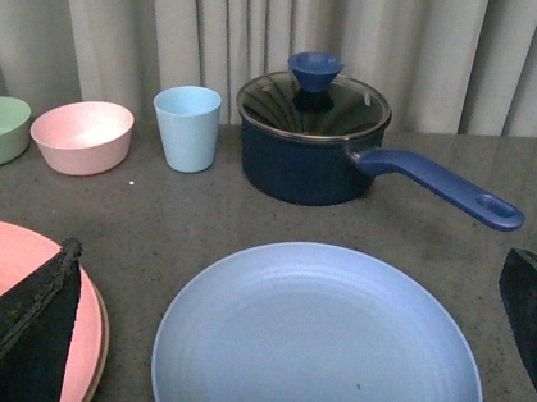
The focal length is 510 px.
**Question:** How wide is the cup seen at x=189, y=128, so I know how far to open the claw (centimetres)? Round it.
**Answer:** ~7 centimetres

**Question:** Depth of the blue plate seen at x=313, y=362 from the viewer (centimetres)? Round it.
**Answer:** ~37 centimetres

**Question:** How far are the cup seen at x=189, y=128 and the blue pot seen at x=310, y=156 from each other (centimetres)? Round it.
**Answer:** ~14 centimetres

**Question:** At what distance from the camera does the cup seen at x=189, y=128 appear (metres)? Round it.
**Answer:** ~0.57 metres

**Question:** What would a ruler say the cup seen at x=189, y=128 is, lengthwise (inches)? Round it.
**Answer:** ~4 inches

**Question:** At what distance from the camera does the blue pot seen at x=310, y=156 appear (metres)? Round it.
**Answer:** ~0.51 metres

